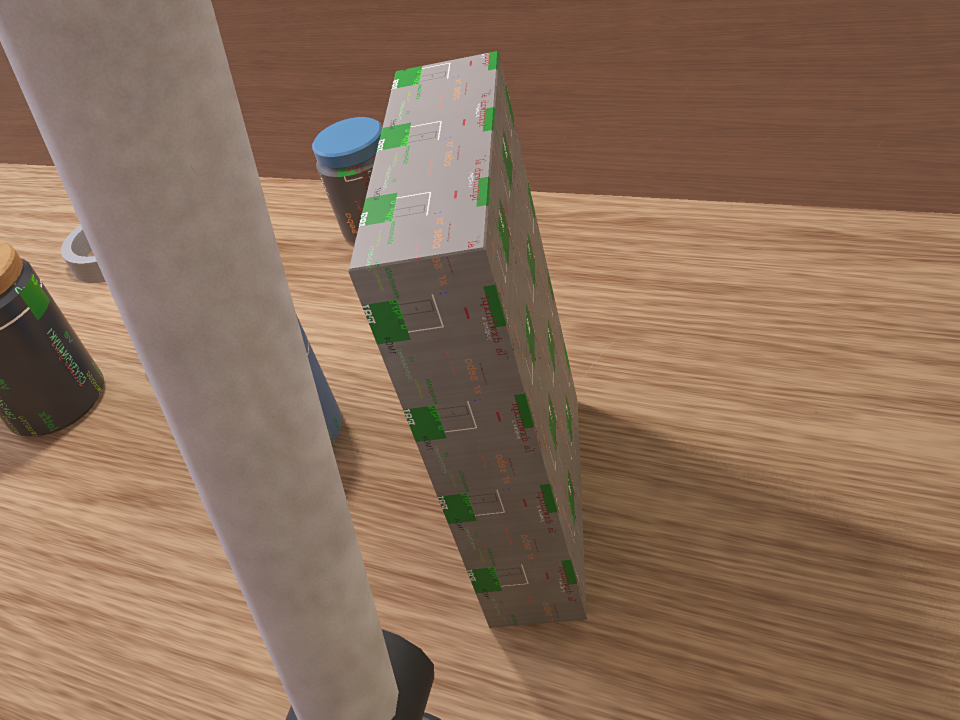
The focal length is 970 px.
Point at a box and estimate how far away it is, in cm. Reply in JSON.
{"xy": [476, 336], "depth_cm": 40.5}
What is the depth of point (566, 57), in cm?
243.2
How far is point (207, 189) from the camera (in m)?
0.21
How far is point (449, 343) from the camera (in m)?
0.41
